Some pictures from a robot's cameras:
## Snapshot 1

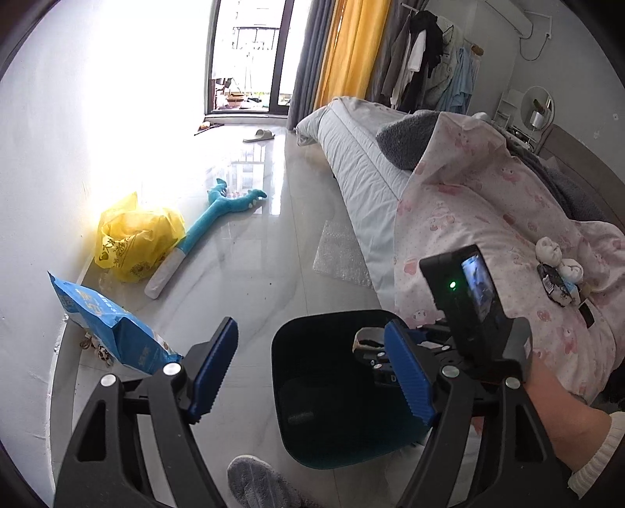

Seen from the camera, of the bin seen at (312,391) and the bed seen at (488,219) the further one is the bin.
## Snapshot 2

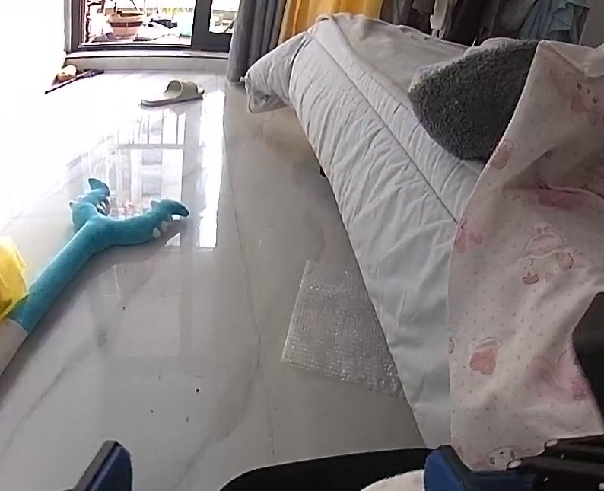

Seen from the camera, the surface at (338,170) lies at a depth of 31.3 inches.
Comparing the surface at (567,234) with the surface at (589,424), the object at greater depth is the surface at (567,234).
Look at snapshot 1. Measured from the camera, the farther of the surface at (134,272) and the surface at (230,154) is the surface at (230,154).
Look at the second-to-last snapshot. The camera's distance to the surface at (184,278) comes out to 26.8 inches.
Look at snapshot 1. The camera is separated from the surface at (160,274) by 24.6 inches.
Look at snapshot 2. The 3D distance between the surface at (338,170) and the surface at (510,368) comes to 20.3 inches.
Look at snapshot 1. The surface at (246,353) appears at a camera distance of 22.3 inches.
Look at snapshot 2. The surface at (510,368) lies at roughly 13.5 inches from the camera.
